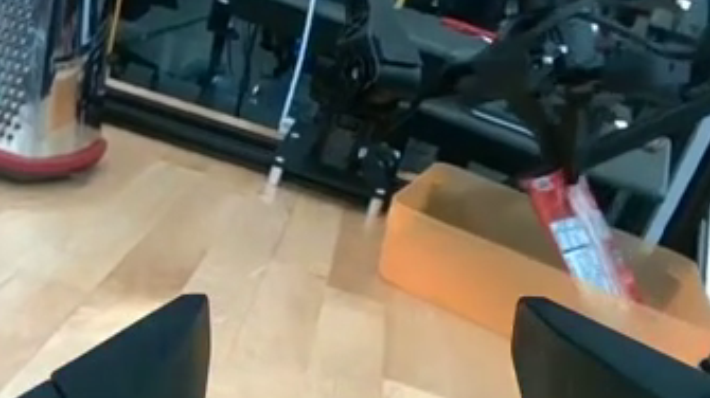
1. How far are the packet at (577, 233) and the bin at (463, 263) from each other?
103 mm.
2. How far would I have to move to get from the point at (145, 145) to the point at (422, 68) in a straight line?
295 mm.
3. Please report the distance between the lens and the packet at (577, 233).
572 mm.
